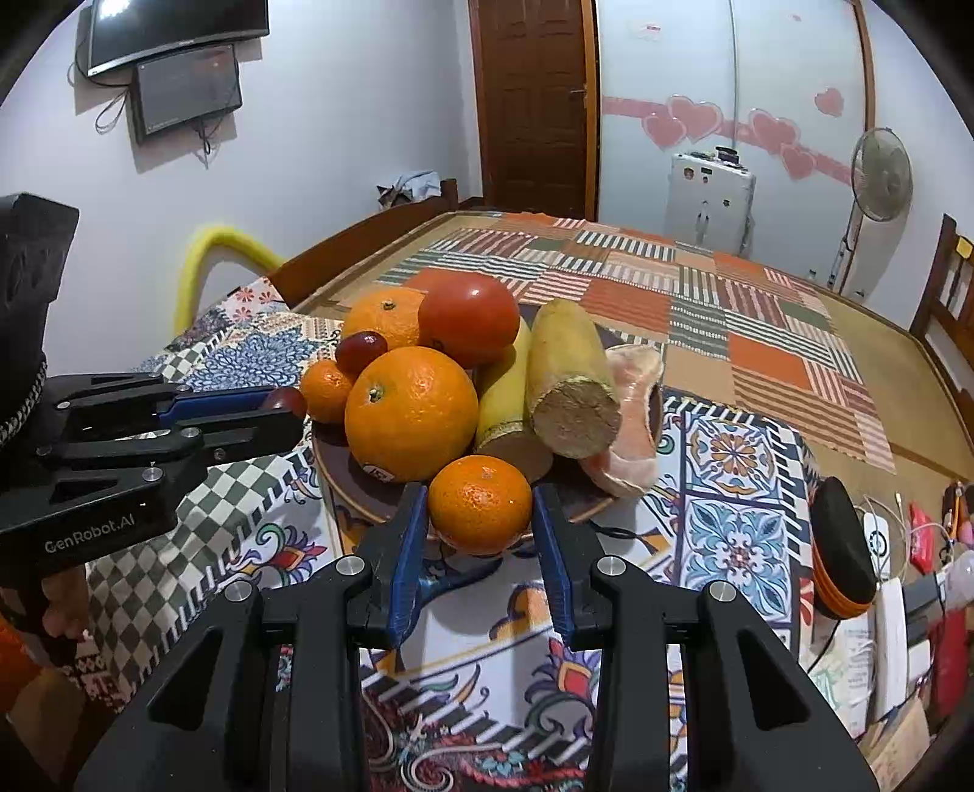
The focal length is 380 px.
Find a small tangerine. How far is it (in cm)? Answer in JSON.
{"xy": [481, 506], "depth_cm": 10.7}
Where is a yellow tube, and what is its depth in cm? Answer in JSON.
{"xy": [191, 266], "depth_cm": 94.8}
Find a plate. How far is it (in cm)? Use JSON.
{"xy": [360, 494], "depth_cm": 16.2}
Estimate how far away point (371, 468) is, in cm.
15.7
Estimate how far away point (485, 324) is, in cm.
17.1
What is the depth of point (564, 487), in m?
0.160
